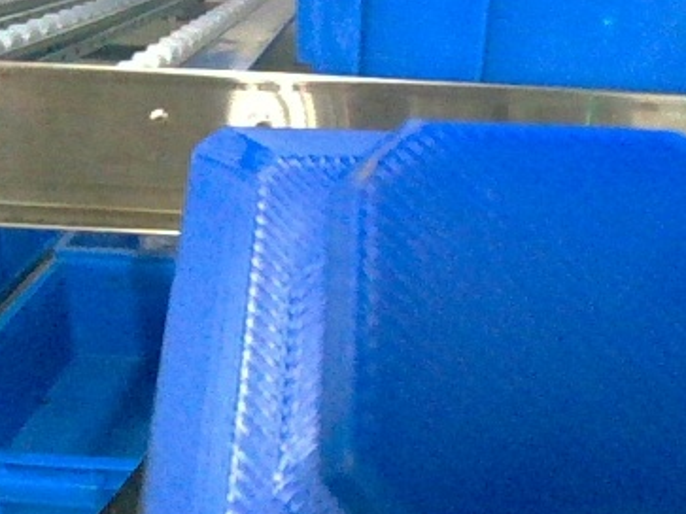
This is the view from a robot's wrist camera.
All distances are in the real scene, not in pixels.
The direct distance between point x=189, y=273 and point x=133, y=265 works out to 104.4 centimeters.
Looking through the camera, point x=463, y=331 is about 6.3 centimeters away.
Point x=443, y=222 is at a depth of 6.7 centimeters.
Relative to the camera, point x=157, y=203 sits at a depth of 44.7 centimeters.
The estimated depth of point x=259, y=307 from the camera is 7.0 centimeters.
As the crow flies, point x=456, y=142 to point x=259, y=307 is 2.3 centimeters.
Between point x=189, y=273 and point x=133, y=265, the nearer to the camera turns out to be point x=189, y=273.
